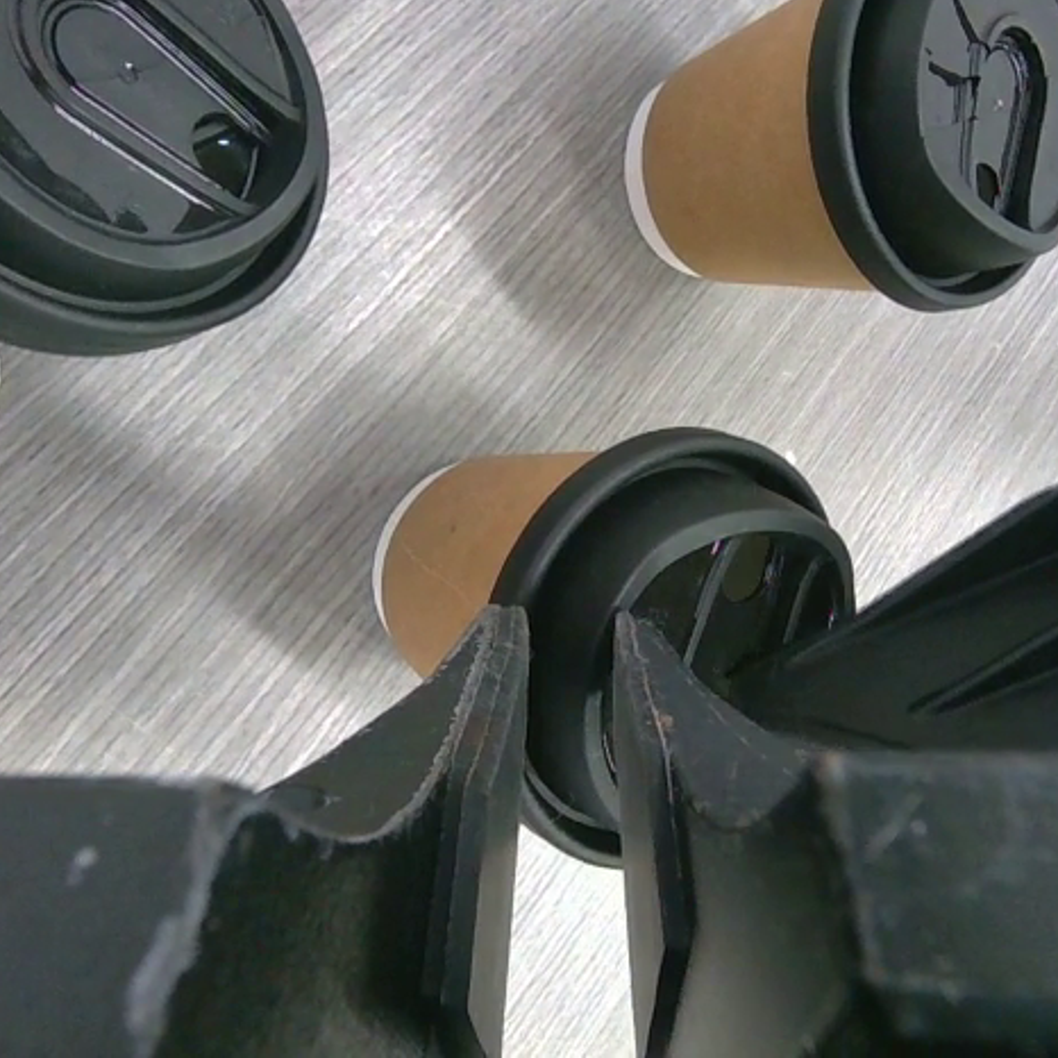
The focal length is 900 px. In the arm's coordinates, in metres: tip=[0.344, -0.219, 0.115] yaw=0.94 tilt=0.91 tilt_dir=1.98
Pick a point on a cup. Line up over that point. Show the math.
Cup: at (452, 577)
Where the gripper would land: (553, 622)
Error right in the picture ≈ 0.001 m
Error up in the picture ≈ 0.001 m
Picture right, in the arm's axes = (cos(yaw), sin(yaw)) = (cos(0.94), sin(0.94)) = (0.590, 0.808)
Picture up, in the arm's axes = (-sin(yaw), cos(yaw)) = (-0.808, 0.590)
Move = error right · picture right + error up · picture up = 0.001 · (0.590, 0.808) + 0.001 · (-0.808, 0.590) = (0.000, 0.001) m
New position = tip + move = (0.344, -0.219) + (0.000, 0.001) = (0.344, -0.218) m
Distance to move = √(0.000² + 0.001²) = 0.001 m
Lined up already (within 0.02 m)? 0.001 < 0.02, so yes
